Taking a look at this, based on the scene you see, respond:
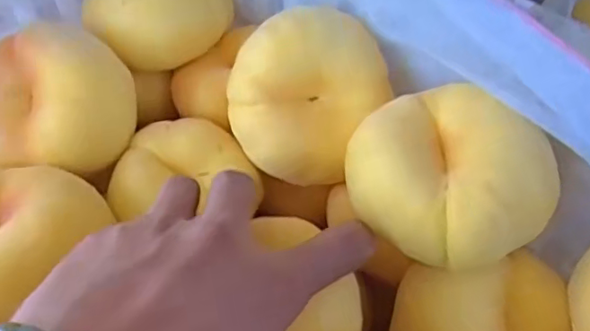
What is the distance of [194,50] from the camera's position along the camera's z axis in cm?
30.8

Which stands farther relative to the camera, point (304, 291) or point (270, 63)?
point (270, 63)

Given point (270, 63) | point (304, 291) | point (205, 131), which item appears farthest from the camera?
point (205, 131)

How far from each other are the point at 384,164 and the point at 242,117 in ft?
0.269

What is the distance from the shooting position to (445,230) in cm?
20.7

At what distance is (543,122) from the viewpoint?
217 millimetres

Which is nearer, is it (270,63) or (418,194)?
(418,194)

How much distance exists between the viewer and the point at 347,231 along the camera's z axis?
8.10 inches

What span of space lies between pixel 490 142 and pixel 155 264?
0.133 m

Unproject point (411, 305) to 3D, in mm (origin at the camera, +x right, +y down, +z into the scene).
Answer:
(50, 60, 242)

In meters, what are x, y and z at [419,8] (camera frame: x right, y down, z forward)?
(0.054, -0.068, 0.244)

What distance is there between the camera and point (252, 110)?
0.265 m

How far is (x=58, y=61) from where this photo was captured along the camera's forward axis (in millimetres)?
266

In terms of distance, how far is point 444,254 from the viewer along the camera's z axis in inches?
8.32

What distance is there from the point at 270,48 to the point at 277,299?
0.411 feet

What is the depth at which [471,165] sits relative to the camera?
212 mm

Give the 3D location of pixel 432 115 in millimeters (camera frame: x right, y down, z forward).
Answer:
(58, -21, 239)

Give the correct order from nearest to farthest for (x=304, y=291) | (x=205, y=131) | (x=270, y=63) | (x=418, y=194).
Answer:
(x=304, y=291) < (x=418, y=194) < (x=270, y=63) < (x=205, y=131)

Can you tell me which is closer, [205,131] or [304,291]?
[304,291]

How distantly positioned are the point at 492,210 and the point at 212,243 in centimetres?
10.1

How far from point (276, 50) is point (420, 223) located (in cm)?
10.4

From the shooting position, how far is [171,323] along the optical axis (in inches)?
5.98

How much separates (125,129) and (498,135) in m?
0.183
